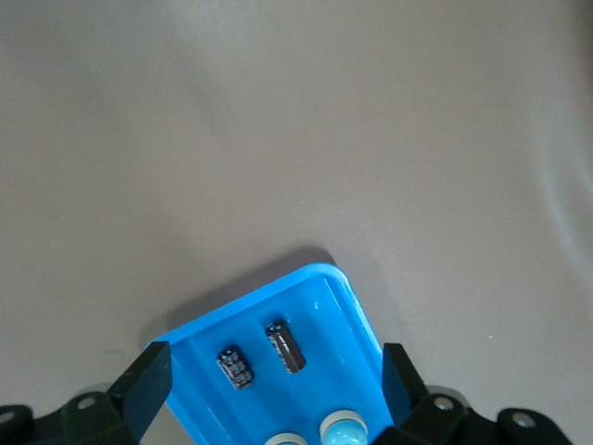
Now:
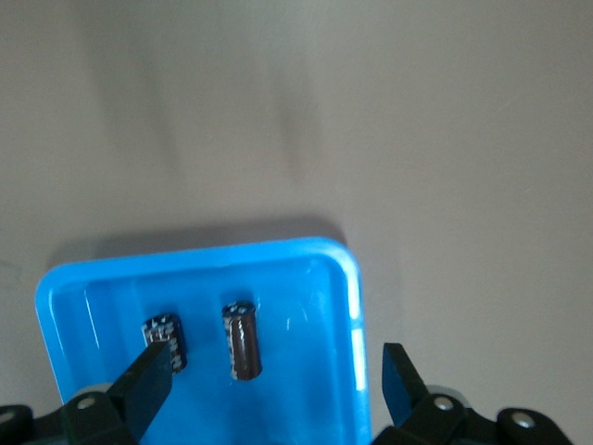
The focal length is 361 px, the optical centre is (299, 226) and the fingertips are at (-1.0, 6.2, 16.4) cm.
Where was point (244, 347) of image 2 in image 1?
[288, 350]
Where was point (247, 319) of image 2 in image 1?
[284, 331]
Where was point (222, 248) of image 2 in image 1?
[251, 293]
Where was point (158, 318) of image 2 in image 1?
[225, 351]
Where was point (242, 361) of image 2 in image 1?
[290, 360]
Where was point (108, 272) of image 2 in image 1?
[181, 335]
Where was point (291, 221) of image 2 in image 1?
[289, 256]
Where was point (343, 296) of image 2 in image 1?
[341, 294]
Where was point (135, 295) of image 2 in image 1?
[204, 342]
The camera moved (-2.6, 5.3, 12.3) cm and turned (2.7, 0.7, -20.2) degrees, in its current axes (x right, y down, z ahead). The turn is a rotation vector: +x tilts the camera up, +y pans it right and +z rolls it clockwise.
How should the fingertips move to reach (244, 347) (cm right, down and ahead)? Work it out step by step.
Same point in image 1: (288, 350)
Lens distortion: small
Without the rotation = (288, 350) rotated by (-2.7, -0.7, 20.2) degrees = (238, 357)
Shift in y = 357 − 347 = 10 px
Pixels from centre = 357 − 226 = 131 px
Depth = (focal length × move down − pixels from centre × move ahead) ÷ shift = (361 × 5.3 − 131 × 12.3) ÷ 10 = (1913.3 − 1611.3) ÷ 10 = 302 ÷ 10 = 30.2 cm
Right of the camera = (x − centre x) × depth ÷ focal length = (244 − 299) × 30.2 ÷ 361 = -4.6 cm
Down from the camera = (y − centre y) × depth ÷ focal length = (347 − 226) × 30.2 ÷ 361 = 10.1 cm
Offset = (right, down, depth) − fingertips = (-4.6, 10.1, 30.2) − (-1.0, 6.2, 16.4) = (-3.6, 3.9, 13.8) cm
Between the fingers? no
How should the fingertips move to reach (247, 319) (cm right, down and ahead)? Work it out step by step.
Same point in image 1: (284, 331)
Lens distortion: small
Without the rotation = (284, 331) rotated by (-2.7, -0.7, 20.2) degrees = (241, 337)
Shift in y = 337 − 319 = 18 px
Pixels from centre = 337 − 226 = 111 px
Depth = (focal length × move down − pixels from centre × move ahead) ÷ shift = (361 × 5.3 − 111 × 12.3) ÷ 18 = (1913.3 − 1365.3) ÷ 18 = 548 ÷ 18 = 30.4 cm
Right of the camera = (x − centre x) × depth ÷ focal length = (247 − 299) × 30.4 ÷ 361 = -4.4 cm
Down from the camera = (y − centre y) × depth ÷ focal length = (319 − 226) × 30.4 ÷ 361 = 7.8 cm
Offset = (right, down, depth) − fingertips = (-4.4, 7.8, 30.4) − (-1.0, 6.2, 16.4) = (-3.4, 1.6, 14.0) cm
Between the fingers? no
